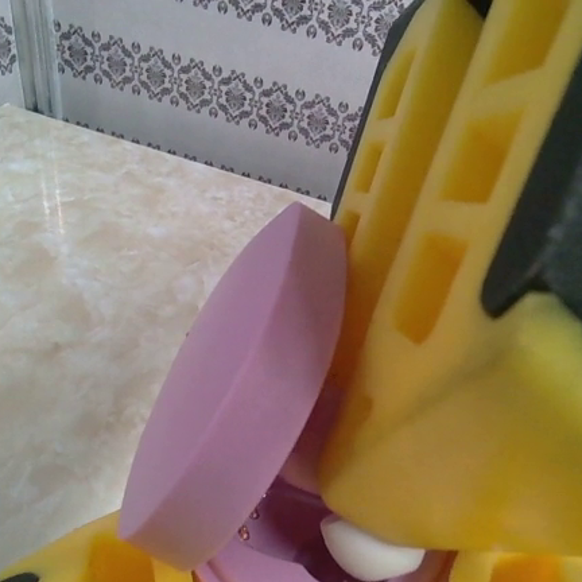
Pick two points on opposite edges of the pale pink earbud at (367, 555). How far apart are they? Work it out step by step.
Actual size ≈ 1.2 cm
Opposite edges: (324, 540), (413, 572)
Size in the image = √((413 - 324)² + (572 - 540)²) = 95 px
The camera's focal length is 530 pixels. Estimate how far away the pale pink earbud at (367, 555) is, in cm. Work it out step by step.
Depth = focal length × actual size / size in the image = 530 × 1.2 / 95 = 6.7 cm
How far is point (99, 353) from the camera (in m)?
0.41
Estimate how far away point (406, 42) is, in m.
0.07
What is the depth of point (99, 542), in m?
0.07
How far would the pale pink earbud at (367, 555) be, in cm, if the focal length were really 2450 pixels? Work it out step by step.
Depth = focal length × actual size / size in the image = 2450 × 1.2 / 95 = 30.9 cm
